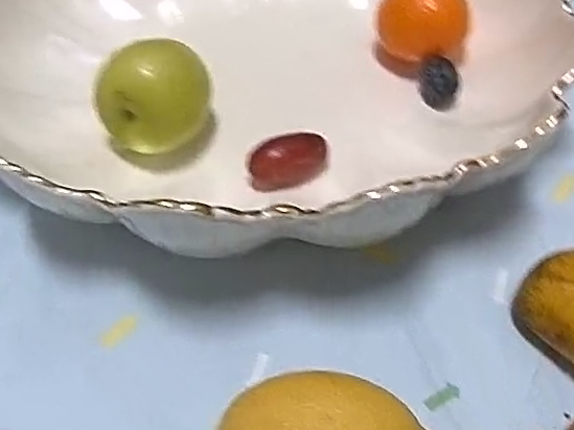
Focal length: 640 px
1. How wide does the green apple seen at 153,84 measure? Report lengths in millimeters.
About 47mm.
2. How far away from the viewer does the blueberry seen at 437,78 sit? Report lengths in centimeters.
About 26.8cm.
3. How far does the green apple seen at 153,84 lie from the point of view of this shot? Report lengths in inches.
About 9.5in.
